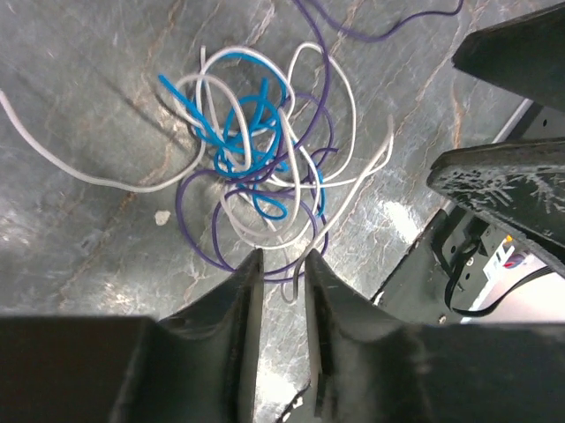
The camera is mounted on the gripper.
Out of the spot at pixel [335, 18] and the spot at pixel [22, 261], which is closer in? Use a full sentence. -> Weighing the spot at pixel [335, 18] against the spot at pixel [22, 261] for camera distance, the nearer is the spot at pixel [22, 261].
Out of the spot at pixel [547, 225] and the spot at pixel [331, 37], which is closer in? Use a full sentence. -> Weighing the spot at pixel [547, 225] against the spot at pixel [331, 37] for camera distance, the nearer is the spot at pixel [547, 225].
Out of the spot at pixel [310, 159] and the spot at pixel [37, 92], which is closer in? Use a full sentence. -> Weighing the spot at pixel [310, 159] against the spot at pixel [37, 92] for camera distance, the nearer is the spot at pixel [37, 92].
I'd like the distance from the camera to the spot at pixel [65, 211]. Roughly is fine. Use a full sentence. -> By my estimate, the spot at pixel [65, 211] is 0.13 m from the camera.
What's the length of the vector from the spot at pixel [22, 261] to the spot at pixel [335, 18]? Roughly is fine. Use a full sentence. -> The straight-line distance between the spot at pixel [22, 261] and the spot at pixel [335, 18] is 0.18 m.
